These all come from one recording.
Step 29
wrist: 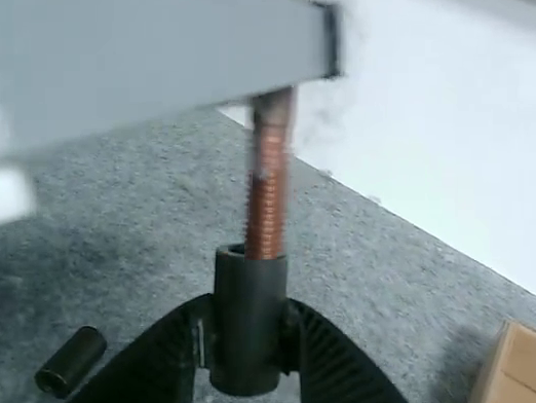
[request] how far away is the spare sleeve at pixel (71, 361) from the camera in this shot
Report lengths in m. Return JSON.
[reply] {"value_m": 0.227}
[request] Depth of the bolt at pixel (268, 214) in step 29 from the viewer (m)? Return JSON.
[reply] {"value_m": 0.120}
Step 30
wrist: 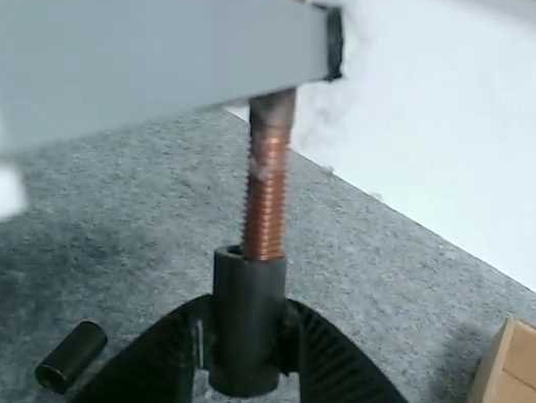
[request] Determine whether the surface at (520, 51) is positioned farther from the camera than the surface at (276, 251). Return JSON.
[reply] {"value": true}
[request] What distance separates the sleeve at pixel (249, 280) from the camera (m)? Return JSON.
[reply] {"value_m": 0.118}
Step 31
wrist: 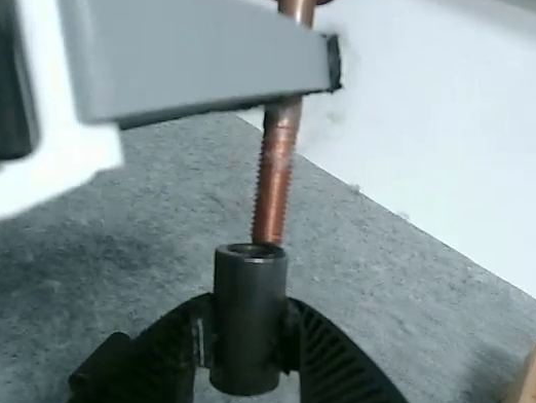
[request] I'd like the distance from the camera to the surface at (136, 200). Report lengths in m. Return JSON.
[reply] {"value_m": 0.389}
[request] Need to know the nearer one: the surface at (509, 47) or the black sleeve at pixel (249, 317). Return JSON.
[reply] {"value": "black sleeve at pixel (249, 317)"}
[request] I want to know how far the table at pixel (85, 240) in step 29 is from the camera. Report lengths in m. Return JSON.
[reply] {"value_m": 0.324}
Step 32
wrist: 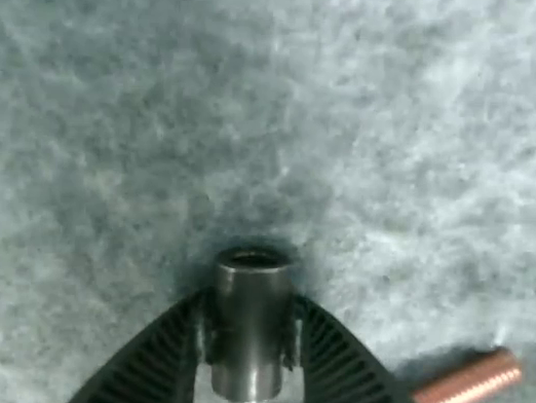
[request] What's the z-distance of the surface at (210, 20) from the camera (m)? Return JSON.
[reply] {"value_m": 0.104}
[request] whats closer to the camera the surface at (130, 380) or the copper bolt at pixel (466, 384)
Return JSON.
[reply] {"value": "surface at (130, 380)"}
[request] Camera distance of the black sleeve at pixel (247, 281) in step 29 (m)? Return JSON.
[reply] {"value_m": 0.120}
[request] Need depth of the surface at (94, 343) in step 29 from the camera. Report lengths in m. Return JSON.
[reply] {"value_m": 0.241}
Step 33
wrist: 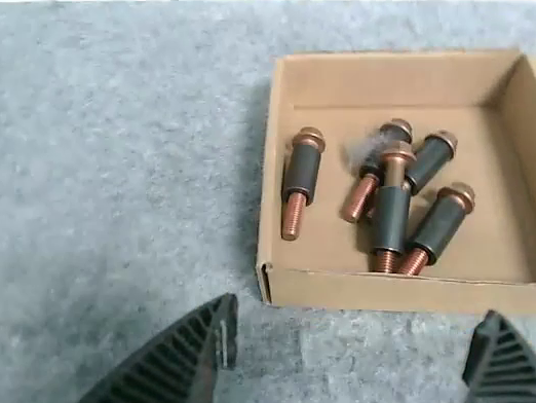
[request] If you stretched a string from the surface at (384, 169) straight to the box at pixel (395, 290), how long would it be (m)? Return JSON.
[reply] {"value_m": 0.079}
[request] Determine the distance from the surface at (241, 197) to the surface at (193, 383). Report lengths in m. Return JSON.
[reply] {"value_m": 0.195}
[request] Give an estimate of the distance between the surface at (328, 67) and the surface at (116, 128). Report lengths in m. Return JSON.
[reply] {"value_m": 0.150}
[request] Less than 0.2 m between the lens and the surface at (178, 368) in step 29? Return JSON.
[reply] {"value": true}
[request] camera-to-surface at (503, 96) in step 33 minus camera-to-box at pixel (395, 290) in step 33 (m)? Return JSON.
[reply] {"value_m": 0.098}
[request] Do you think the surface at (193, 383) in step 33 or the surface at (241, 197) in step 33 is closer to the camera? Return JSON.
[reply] {"value": "surface at (193, 383) in step 33"}
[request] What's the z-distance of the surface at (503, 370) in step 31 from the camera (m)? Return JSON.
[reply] {"value_m": 0.337}
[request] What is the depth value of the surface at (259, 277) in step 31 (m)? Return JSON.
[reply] {"value_m": 0.116}
